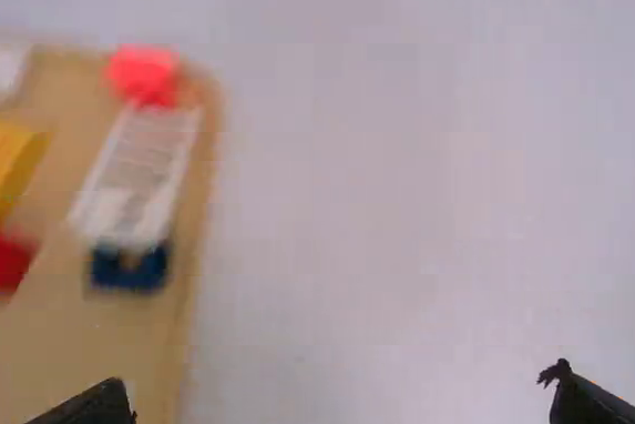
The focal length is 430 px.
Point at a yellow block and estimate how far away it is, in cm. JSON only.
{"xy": [6, 169], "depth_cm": 23.3}
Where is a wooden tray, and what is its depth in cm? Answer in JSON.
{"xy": [183, 337], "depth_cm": 24.3}
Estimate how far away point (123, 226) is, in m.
0.210
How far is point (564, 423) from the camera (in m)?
0.090
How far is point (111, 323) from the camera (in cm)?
23.9
